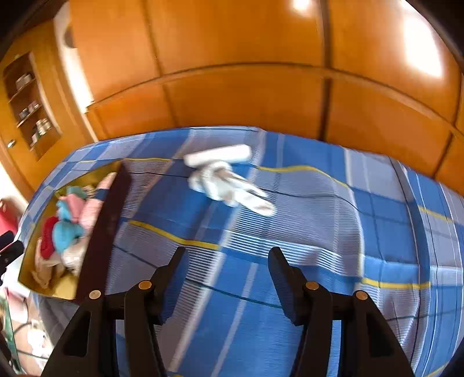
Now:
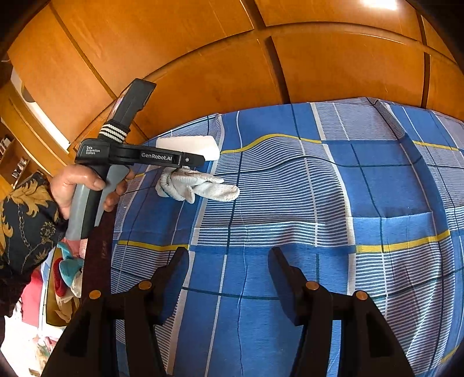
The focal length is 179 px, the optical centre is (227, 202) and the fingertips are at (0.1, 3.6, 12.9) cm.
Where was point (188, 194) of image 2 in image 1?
[230, 197]
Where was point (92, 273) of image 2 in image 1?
[96, 247]
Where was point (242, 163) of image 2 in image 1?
[278, 184]
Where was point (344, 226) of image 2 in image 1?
[356, 260]
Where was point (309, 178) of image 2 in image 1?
[335, 214]
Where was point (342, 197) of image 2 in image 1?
[358, 237]
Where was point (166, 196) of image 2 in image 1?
[198, 190]
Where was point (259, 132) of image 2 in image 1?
[297, 160]
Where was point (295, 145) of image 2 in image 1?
[327, 182]
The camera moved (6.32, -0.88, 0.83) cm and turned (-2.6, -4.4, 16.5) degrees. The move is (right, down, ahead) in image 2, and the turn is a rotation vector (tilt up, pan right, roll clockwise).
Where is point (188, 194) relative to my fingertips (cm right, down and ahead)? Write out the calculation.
Same point in image 1: (230, 197)
Lens distortion: small
Without the rotation = (230, 197) rotated by (2.6, 4.4, -16.5) degrees = (241, 186)
Parallax in x = 241 − 188 = 53 px
Pixels from centre = 241 − 227 = 14 px
Depth = (focal length × move right − pixels from centre × move ahead) / parallax = (179 × 6.32 − 14 × 0.83) / 53 = (1131.28 − 11.62) / 53 = 1119.66 / 53 = 21.1 cm
Right of the camera = (x − centre x) × depth / focal length = (188 − 227) × 21.1 / 179 = -4.6 cm
Down from the camera = (y − centre y) × depth / focal length = (194 − 202) × 21.1 / 179 = -0.9 cm
Offset = (right, down, depth) − fingertips = (-4.6, -0.9, 21.1) − (0.1, 3.6, 12.9) = (-4.7, -4.5, 8.2) cm
Between the fingers? no
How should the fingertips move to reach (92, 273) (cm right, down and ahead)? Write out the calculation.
Same point in image 1: (96, 247)
Lens distortion: too large to triangulate
Depth ≈ 19.3 cm
Right of the camera ≈ -20.0 cm
Down from the camera ≈ 10.4 cm
Offset = (right, down, depth) − fingertips = (-20.0, 10.4, 19.3) − (0.1, 3.6, 12.9) = (-20.1, 6.8, 6.4) cm
Between the fingers? no
